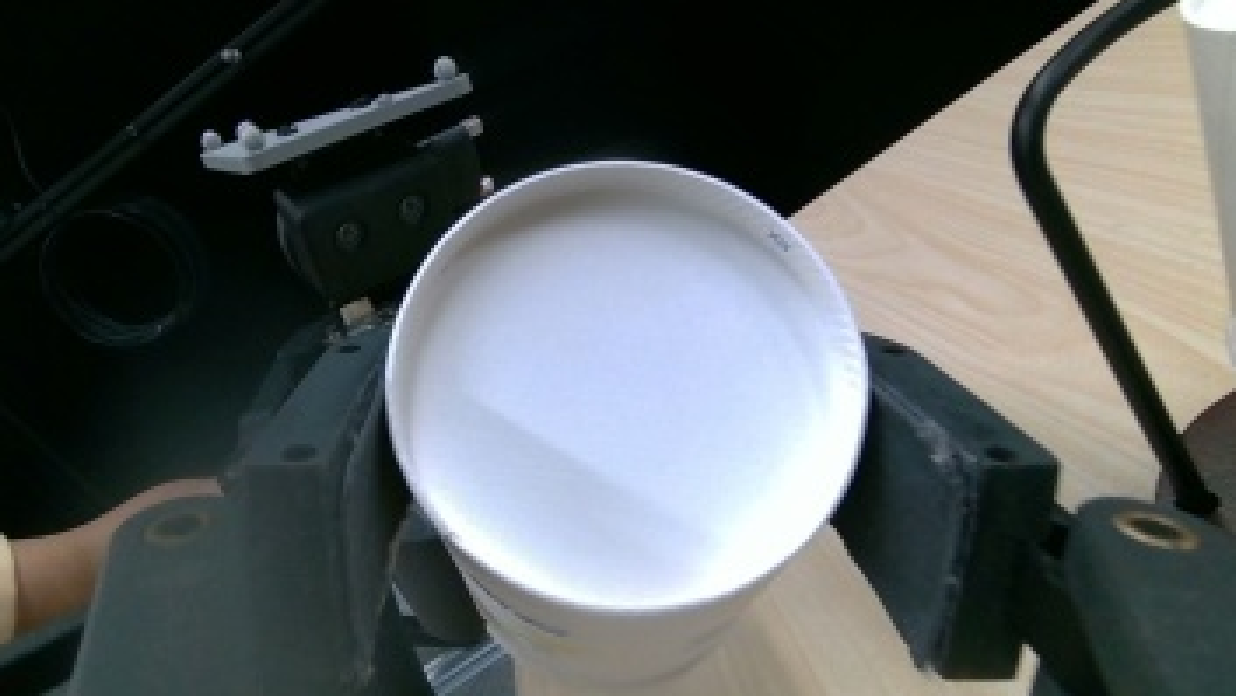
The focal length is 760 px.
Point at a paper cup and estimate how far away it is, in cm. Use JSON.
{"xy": [625, 361], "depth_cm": 8.5}
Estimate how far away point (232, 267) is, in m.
1.031
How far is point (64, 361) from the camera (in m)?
1.054
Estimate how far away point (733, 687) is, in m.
0.244
